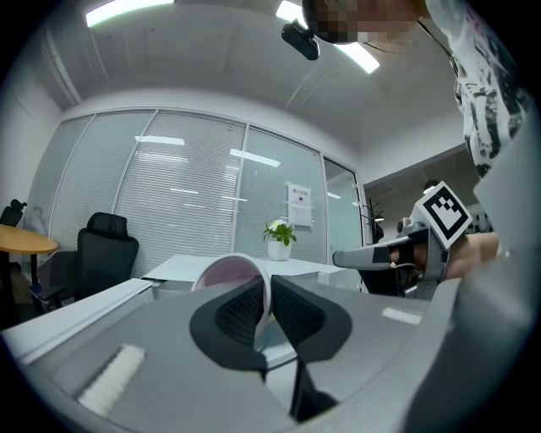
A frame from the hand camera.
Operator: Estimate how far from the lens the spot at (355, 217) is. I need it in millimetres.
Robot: 1869 mm
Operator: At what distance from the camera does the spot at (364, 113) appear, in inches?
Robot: 66.9 in
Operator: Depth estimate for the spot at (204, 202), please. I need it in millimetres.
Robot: 993 mm
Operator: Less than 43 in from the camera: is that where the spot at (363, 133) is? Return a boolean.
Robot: false
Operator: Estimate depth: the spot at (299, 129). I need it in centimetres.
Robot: 163.4 cm
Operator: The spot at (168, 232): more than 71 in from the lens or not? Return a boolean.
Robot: false
